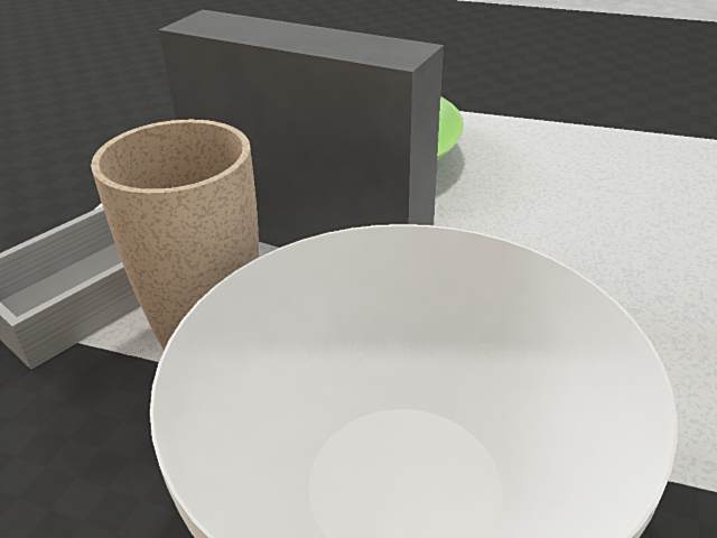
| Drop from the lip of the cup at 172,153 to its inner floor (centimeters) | 10.7 |
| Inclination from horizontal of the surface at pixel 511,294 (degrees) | 73 |
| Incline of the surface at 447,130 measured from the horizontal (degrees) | 46 |
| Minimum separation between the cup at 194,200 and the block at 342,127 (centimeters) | 5.1 |
